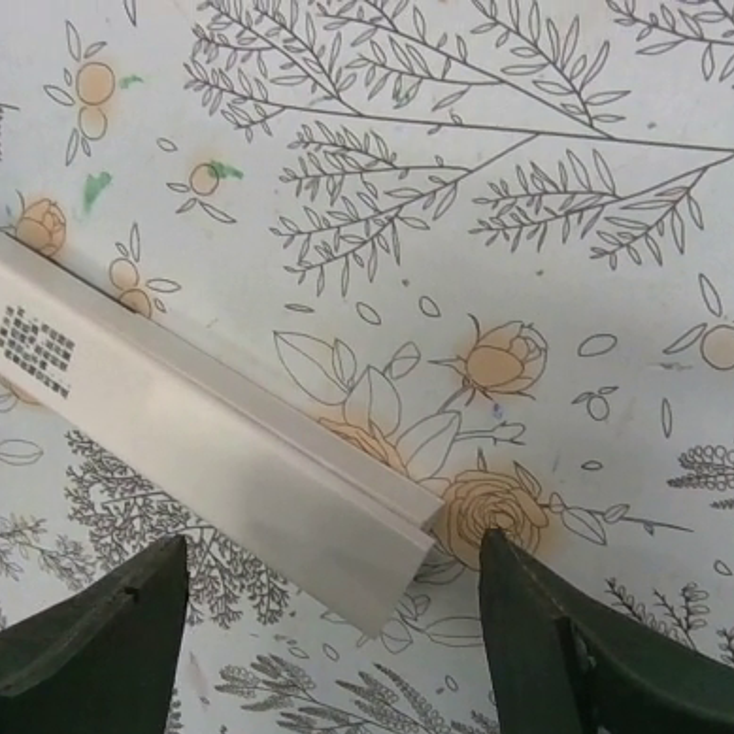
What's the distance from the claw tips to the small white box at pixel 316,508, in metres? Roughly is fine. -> 0.02 metres
